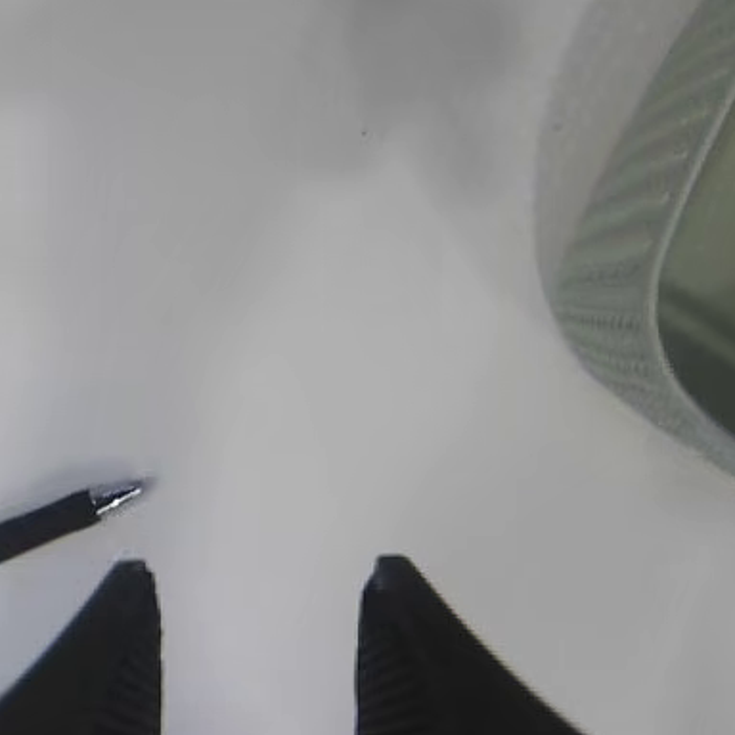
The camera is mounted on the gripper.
- Do you need to move left to be aligned with the basket @ (x=644, y=253)?
- No.
- Teleop question: on the wrist feed, do I drive up or down to aim at the basket @ (x=644, y=253)?
- Up, in its own frame.
- Is the pen @ (x=10, y=536) on the gripper's right or left side?
- Easy: left.
- Tool tip moves 5.8 in along its heading. Still short of the basket @ (x=644, y=253) afterwards?
- No.
- fingertips to the pen @ (x=10, y=536), forward component along the gripper's pointing direction only, in inches?
- Approximately 5.6 in.
